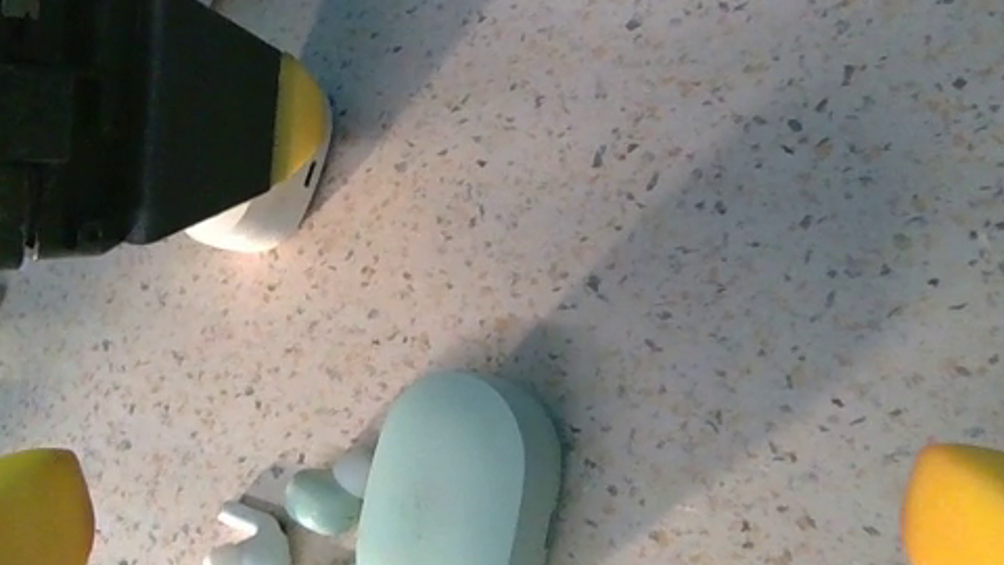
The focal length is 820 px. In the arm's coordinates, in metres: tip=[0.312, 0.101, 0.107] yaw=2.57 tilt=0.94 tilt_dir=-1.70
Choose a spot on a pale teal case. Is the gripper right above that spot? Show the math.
Pale teal case: at (448, 509)
Spot straight below the gripper: (728, 487)
Gap right in the picture ≈ -0.052 m
Gap up in the picture ≈ -0.004 m
Picture right, in the arm's axes = (cos(yaw), sin(yaw)) = (cos(2.57), sin(2.57)) = (-0.841, 0.541)
Picture up, in the arm's axes = (-sin(yaw), cos(yaw)) = (-0.541, -0.841)
Move = gap right × picture right + gap up × picture up = -0.052 × (-0.841, 0.541) + (-0.004) × (-0.541, -0.841) = (0.046, -0.025) m
Target = tip + move = (0.312, 0.101) + (0.046, -0.025) = (0.358, 0.076) m
Length of the move = √(0.046² + (-0.025)²) = 0.052 m
Lined up (within 0.02 m)? 0.052 ≥ 0.02, so no
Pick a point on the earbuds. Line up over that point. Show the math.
Earbuds: at (249, 551)
Spot straight below the gripper: (728, 487)
Gap right in the picture ≈ -0.126 m
Gap up in the picture ≈ -0.015 m
Picture right, in the arm's axes = (cos(yaw), sin(yaw)) = (cos(2.57), sin(2.57)) = (-0.841, 0.541)
Picture up, in the arm's axes = (-sin(yaw), cos(yaw)) = (-0.541, -0.841)
Move = gap right × picture right + gap up × picture up = -0.126 × (-0.841, 0.541) + (-0.015) × (-0.541, -0.841) = (0.114, -0.056) m
Target = tip + move = (0.312, 0.101) + (0.114, -0.056) = (0.426, 0.045) m
Length of the move = √(0.114² + (-0.056)²) = 0.127 m
Lined up before moving (within 0.02 m)? 0.127 ≥ 0.02, so no
